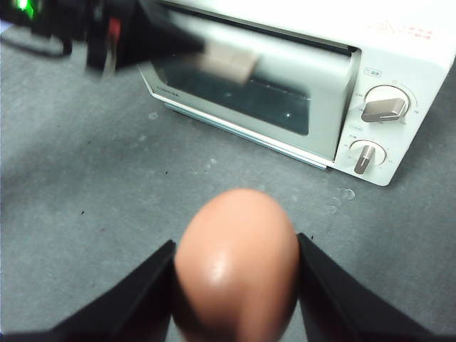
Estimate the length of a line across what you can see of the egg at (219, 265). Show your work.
Real size ≈ 3.8 cm
Edges: (174, 265), (298, 265)
Size in pixels = 298 − 174 = 124 px
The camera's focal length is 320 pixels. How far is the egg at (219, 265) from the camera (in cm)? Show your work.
Depth = focal length × real size / size in pixels = 320 × 3.8 / 124 = 9.8 cm
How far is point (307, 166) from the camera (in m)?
0.43
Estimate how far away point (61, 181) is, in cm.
45.8
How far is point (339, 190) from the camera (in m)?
0.40
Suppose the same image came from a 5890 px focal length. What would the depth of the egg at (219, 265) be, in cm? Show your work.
Depth = focal length × real size / size in pixels = 5890 × 3.8 / 124 = 180.5 cm
